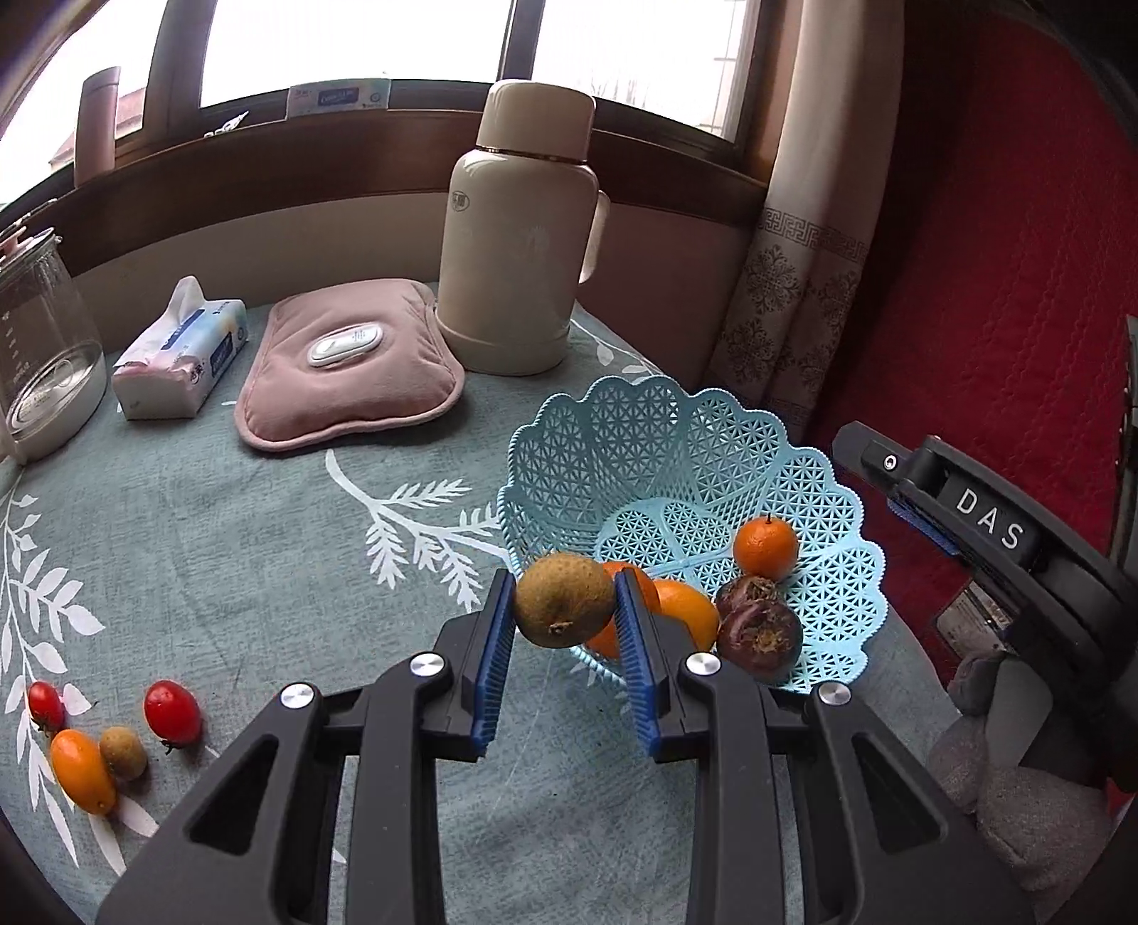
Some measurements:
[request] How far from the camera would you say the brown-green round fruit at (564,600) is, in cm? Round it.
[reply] roughly 11 centimetres
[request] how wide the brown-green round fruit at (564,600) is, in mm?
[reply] roughly 27 millimetres
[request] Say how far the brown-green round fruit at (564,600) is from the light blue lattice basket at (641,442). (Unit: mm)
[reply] roughly 188 millimetres
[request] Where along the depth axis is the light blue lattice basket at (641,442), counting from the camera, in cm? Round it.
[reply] roughly 28 centimetres
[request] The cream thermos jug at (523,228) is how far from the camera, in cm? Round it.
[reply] roughly 29 centimetres
